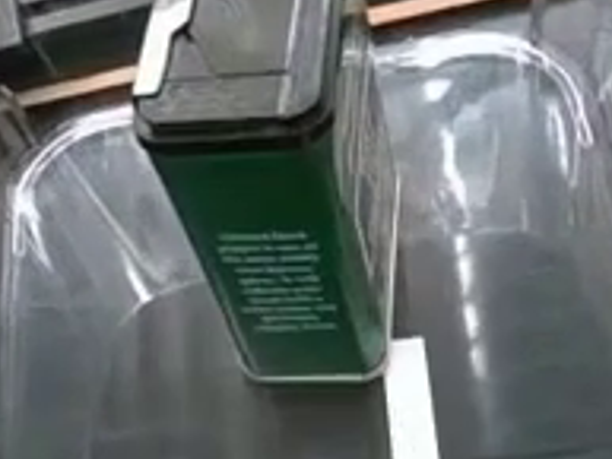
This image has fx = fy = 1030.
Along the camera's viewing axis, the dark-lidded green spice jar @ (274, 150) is 16 cm out.
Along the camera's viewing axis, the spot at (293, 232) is 18 cm out.
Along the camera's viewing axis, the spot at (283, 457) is 22 cm out.
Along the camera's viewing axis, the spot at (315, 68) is 16 cm out.
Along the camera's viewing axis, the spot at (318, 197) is 17 cm out.
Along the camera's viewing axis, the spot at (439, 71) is 27 cm out.
